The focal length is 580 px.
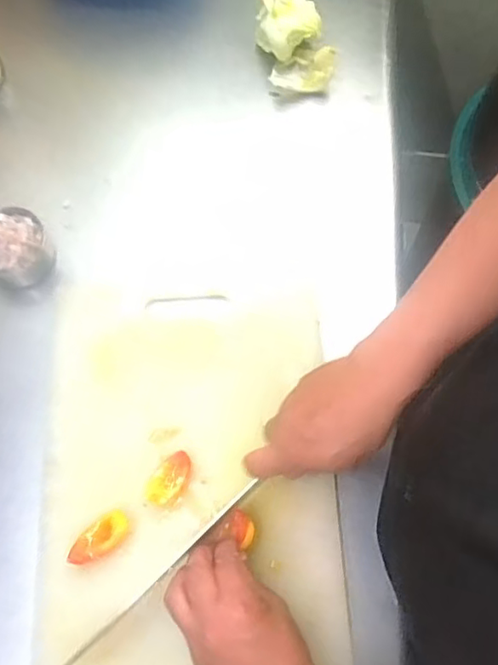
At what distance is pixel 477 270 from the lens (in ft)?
1.249

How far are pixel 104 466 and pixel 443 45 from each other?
90.0 centimetres

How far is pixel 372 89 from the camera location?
67.9 cm

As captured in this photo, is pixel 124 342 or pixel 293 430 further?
pixel 124 342

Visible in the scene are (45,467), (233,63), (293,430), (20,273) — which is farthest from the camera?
(233,63)

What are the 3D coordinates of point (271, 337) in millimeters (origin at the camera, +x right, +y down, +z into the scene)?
(24, 6, 561)

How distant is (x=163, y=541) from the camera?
0.493m

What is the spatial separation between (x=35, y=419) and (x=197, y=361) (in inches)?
6.07

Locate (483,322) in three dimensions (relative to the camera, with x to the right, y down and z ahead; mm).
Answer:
(160, -6, 383)

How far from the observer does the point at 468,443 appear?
13.24 inches

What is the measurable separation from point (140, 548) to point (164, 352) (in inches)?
6.85

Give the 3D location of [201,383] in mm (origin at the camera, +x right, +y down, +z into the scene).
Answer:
(-43, 49, 552)

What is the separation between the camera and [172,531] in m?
0.496

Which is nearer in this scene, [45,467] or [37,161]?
[45,467]

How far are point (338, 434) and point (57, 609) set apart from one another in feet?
0.870

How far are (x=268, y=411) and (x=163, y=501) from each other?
123 mm

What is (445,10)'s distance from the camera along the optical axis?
0.933 m

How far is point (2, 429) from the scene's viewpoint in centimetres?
54.3

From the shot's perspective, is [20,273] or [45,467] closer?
[45,467]

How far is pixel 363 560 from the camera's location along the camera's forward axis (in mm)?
489

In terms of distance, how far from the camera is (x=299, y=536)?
494mm

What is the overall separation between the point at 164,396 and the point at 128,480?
0.266 feet

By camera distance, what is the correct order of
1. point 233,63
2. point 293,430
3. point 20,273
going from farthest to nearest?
1. point 233,63
2. point 20,273
3. point 293,430
